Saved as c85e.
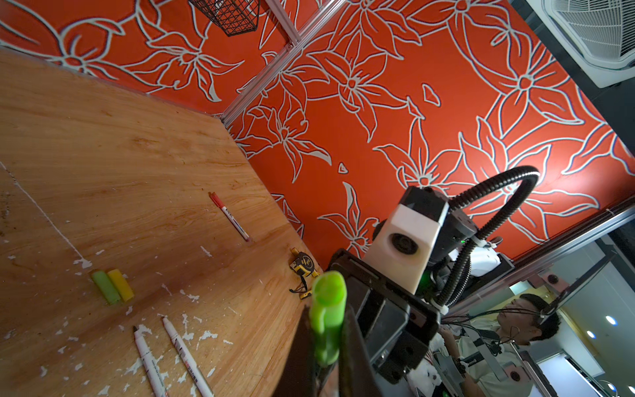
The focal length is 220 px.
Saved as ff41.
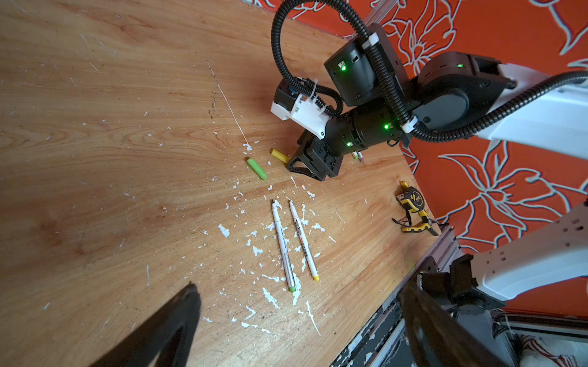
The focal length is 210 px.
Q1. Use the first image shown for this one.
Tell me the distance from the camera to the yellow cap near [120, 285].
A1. The camera sees the yellow cap near [120, 285] at a depth of 29.0 cm.

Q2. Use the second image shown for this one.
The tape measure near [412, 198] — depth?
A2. Along the camera's viewing axis, the tape measure near [412, 198] is 55.6 cm out.

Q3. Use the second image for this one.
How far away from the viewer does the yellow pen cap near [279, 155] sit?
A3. Looking through the camera, the yellow pen cap near [279, 155] is about 38.8 cm away.

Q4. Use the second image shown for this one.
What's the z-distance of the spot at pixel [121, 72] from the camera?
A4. The picture puts the spot at pixel [121, 72] at a depth of 29.1 cm.

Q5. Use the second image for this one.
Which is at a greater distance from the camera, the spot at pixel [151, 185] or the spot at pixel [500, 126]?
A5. When the spot at pixel [151, 185] and the spot at pixel [500, 126] are compared by camera distance, the farther is the spot at pixel [151, 185].

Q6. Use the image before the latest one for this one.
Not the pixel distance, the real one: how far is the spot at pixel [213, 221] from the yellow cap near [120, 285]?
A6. As the crow flies, the spot at pixel [213, 221] to the yellow cap near [120, 285] is 21.9 cm.

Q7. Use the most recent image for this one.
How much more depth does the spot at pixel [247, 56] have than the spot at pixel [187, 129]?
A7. Depth-wise, the spot at pixel [247, 56] exceeds the spot at pixel [187, 129] by 12.8 cm.

